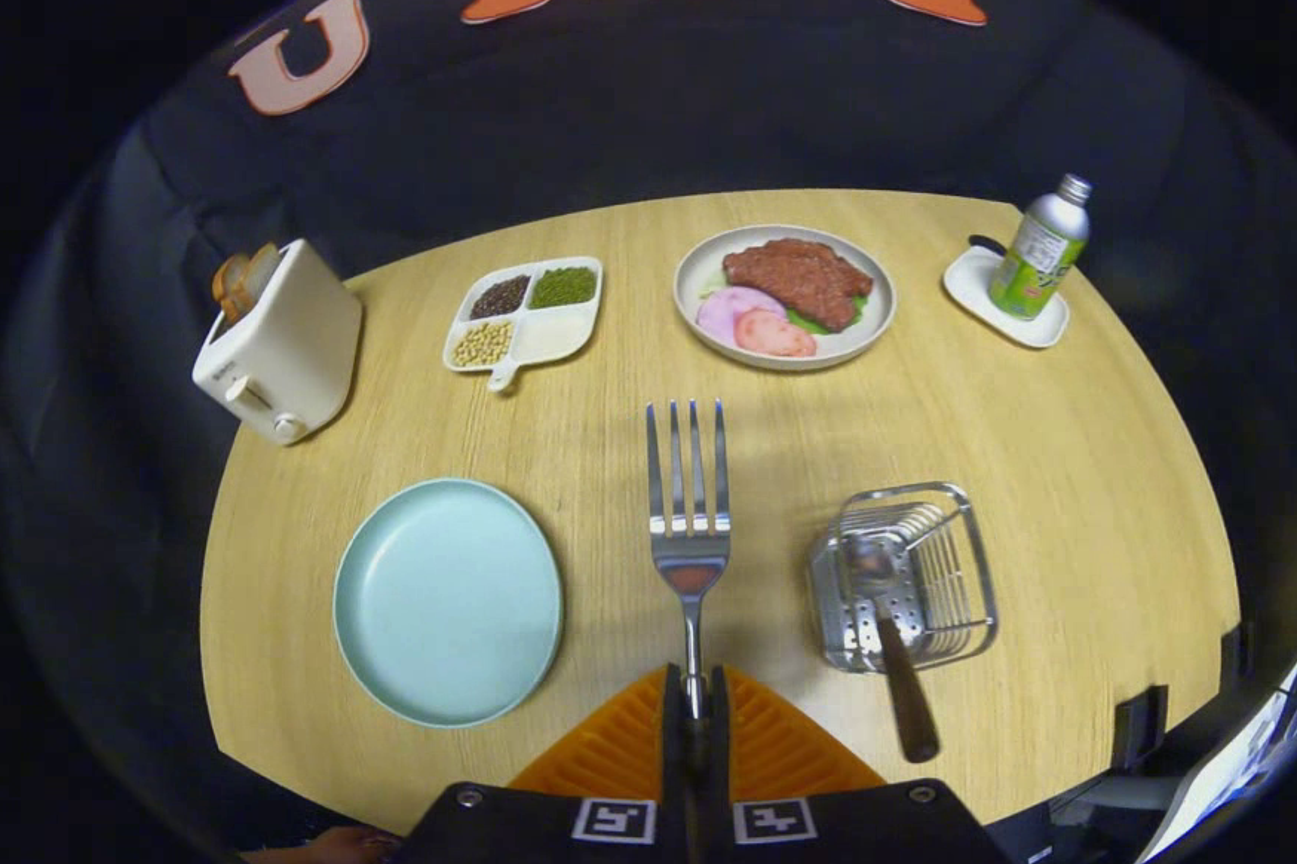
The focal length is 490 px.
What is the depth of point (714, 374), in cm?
41.6
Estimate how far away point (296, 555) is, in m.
0.373
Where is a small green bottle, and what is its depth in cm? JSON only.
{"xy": [1051, 235], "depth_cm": 29.2}
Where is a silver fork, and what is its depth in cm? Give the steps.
Position in the image: (708, 554)
Edges: (653, 561), (727, 559)
Apparent size = √((727 − 653)² + (561 − 559)²) = 74 px
Actual size ≈ 2.3 cm
Distance from the camera = focal length × actual size / apparent size = 490 × 2.3 / 74 = 15.2 cm
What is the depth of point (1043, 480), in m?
0.333
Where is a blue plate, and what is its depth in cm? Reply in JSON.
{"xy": [444, 576], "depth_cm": 34.4}
